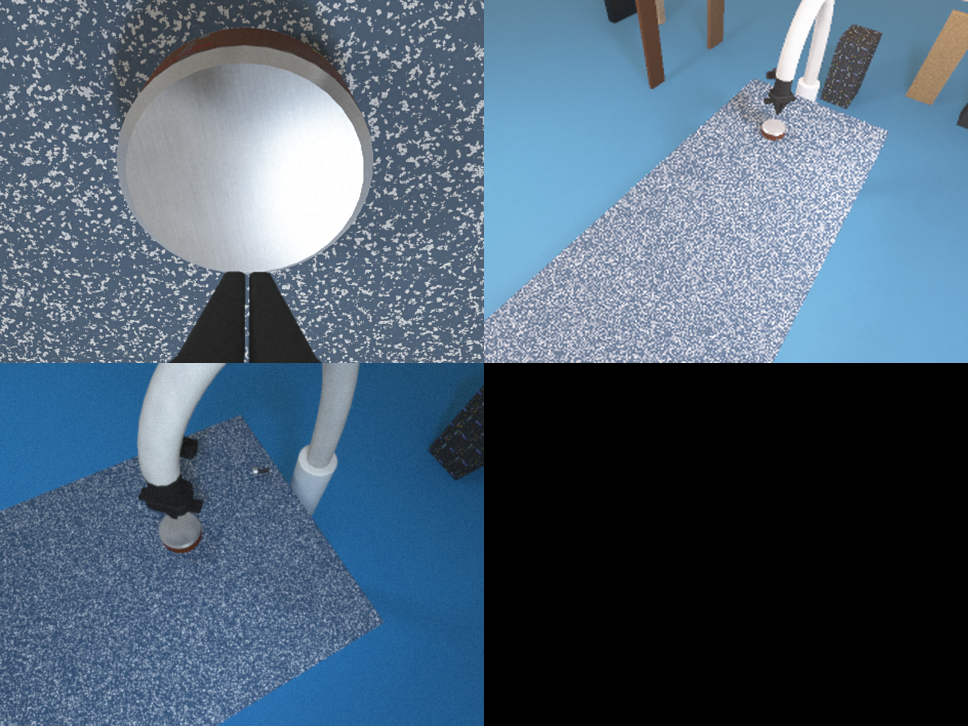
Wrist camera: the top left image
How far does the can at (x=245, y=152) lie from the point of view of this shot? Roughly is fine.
6 inches.
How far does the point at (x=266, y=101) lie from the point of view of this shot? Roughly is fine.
6 inches.
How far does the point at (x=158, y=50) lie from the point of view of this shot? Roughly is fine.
7 inches.
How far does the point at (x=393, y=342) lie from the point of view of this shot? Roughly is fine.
9 inches.
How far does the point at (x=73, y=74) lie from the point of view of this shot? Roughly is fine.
7 inches.
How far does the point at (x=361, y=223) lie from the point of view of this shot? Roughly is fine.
8 inches.
